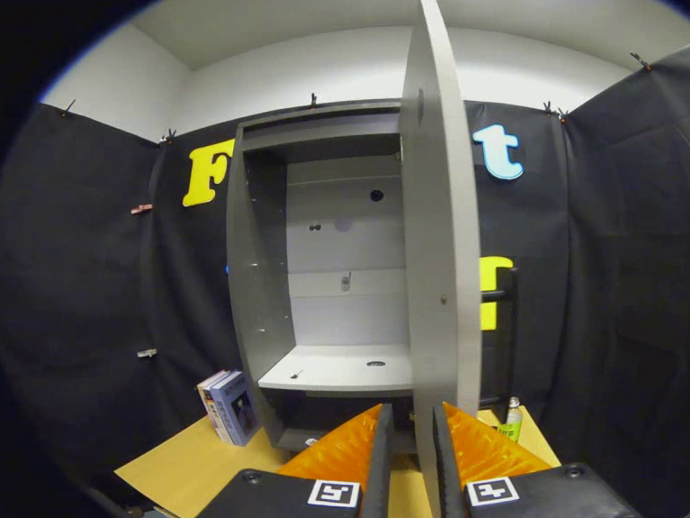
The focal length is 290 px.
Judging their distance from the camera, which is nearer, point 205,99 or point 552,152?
point 552,152

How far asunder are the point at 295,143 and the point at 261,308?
41.6 centimetres

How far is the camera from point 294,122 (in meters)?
0.563

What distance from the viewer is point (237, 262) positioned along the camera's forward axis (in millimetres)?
567

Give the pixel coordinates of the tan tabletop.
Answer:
(191, 477)

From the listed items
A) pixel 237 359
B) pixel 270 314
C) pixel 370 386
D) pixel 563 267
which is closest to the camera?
pixel 370 386

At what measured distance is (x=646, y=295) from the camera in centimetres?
51.3

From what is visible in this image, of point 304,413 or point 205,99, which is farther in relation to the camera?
point 205,99

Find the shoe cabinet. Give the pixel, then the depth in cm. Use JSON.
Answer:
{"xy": [320, 304], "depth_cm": 82.2}

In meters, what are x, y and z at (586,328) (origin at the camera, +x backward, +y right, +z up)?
(-0.764, 0.851, -0.277)

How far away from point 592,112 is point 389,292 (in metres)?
1.077

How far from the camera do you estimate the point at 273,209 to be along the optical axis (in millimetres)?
763

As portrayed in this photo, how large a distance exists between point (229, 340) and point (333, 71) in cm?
144.0

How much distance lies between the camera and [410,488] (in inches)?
18.34

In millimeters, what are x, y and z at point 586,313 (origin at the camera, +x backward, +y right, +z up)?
(-777, 854, -216)

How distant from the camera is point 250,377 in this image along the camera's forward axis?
0.532 meters

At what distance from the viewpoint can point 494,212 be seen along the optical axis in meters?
0.928

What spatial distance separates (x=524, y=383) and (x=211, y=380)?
1094 mm

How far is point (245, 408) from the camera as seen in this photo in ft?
2.499
